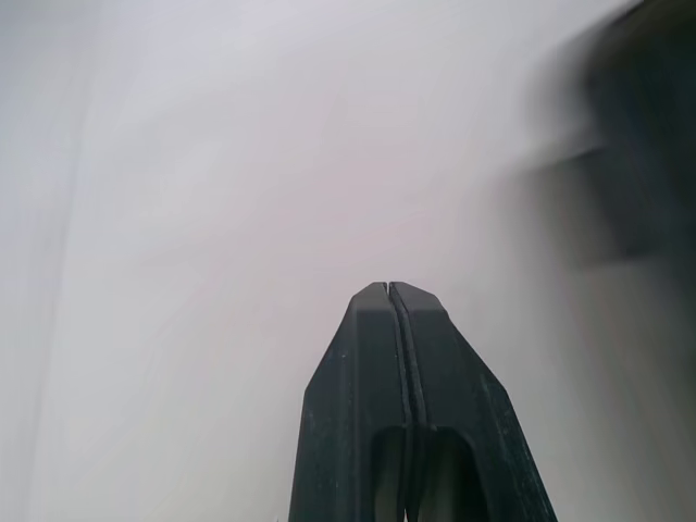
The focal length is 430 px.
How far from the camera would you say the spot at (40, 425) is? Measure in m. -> 0.147 m
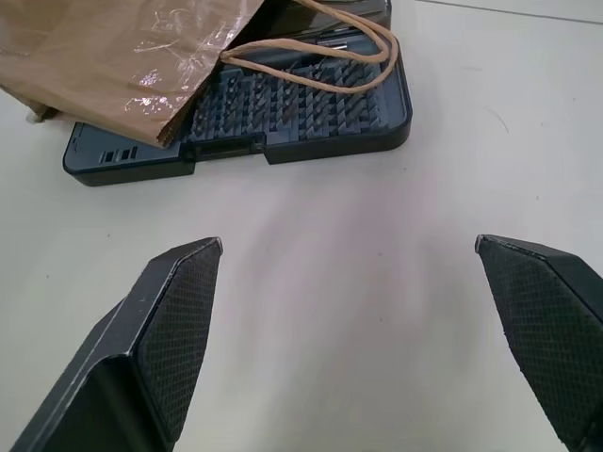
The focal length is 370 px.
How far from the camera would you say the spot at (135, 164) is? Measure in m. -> 0.216 m
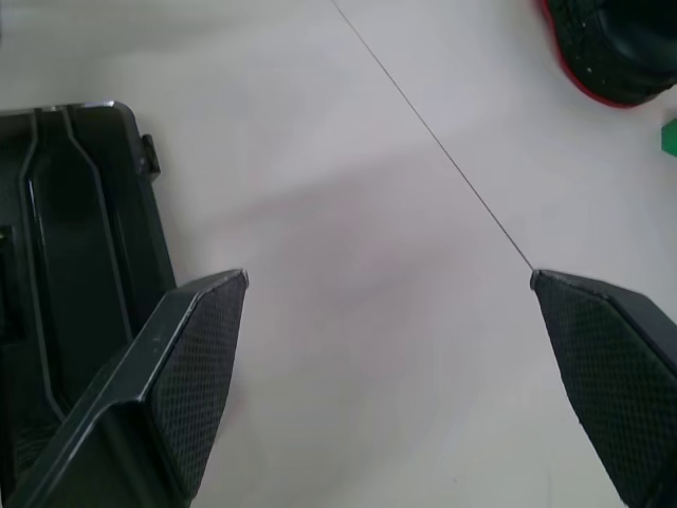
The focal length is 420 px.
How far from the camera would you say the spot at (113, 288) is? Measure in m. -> 0.206 m
